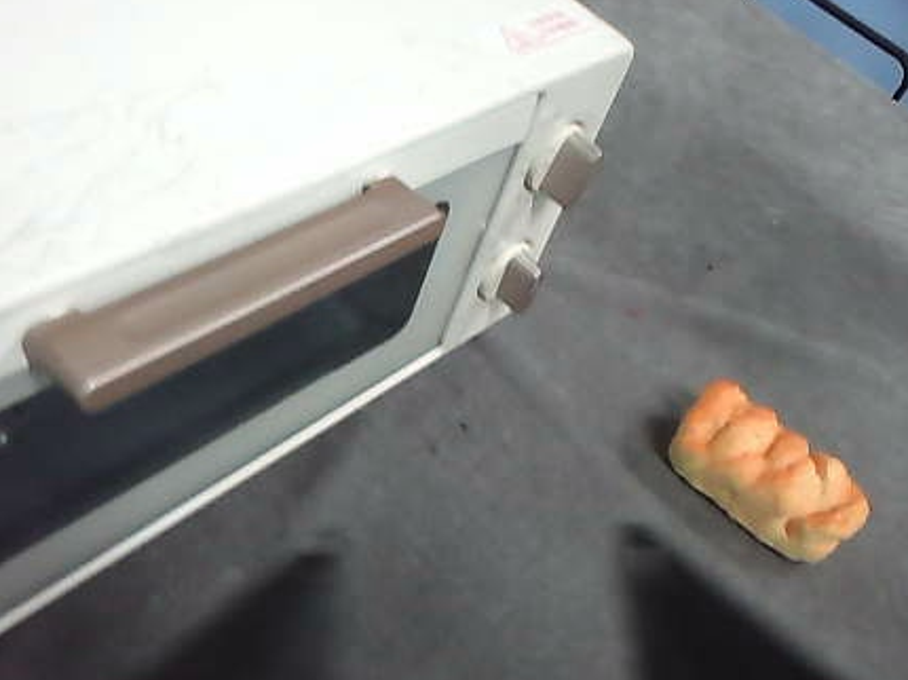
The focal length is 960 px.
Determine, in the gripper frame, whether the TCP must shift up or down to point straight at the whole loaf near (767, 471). down
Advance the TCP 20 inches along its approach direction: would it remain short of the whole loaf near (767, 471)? nope
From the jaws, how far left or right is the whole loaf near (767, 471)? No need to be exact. right by 15 centimetres
